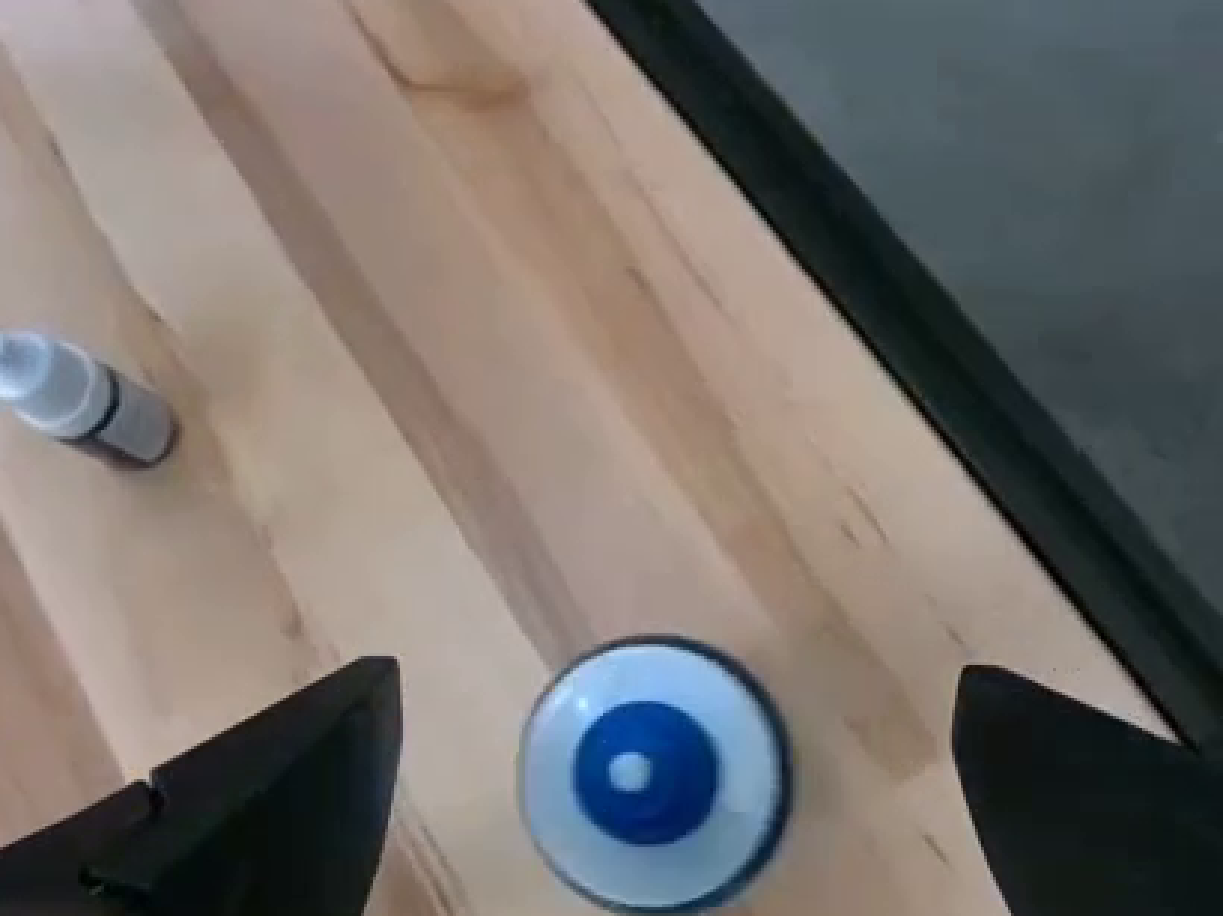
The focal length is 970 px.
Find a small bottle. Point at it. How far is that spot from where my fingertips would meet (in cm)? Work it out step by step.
Where the fingertips would meet: at (699, 714), depth ≈ 11.0 cm
Small bottle: at (70, 392), depth ≈ 19.1 cm
Forward = object depth - fingertip depth = 19.1 - 11.0 = 8.1 cm
Right of the fingertips ≈ -11.7 cm
Down from the fingertips ≈ -5.0 cm
Straight-line distance = √(forward² + right² + down²) = √(8.1² + (-11.7)² + (-5.0)²) = 15.1 cm
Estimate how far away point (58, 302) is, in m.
0.232
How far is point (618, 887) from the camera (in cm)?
9.9
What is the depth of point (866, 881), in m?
0.185
